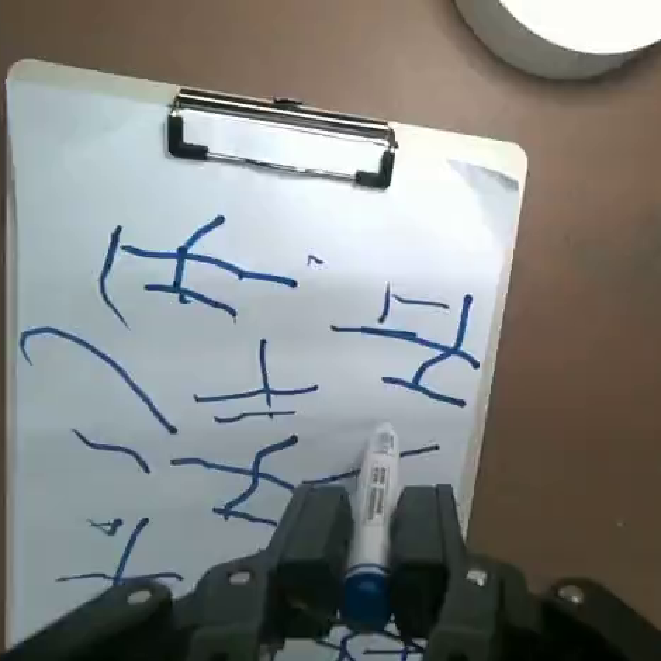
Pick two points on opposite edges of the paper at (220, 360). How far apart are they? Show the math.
Real span ≈ 21.9 cm
Edges: (11, 360), (492, 361)
Span in the image = √((492 − 11)² + (361 − 360)²) = 481 px
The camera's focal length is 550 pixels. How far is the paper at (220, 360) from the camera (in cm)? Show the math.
Depth = focal length × real span ÷ span in the image = 550 × 21.9 ÷ 481 = 25.0 cm
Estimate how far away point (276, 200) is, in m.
0.240
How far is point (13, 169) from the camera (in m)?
0.224
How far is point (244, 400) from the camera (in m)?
0.256
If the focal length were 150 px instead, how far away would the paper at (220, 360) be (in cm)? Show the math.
Depth = focal length × real span ÷ span in the image = 150 × 21.9 ÷ 481 = 6.8 cm
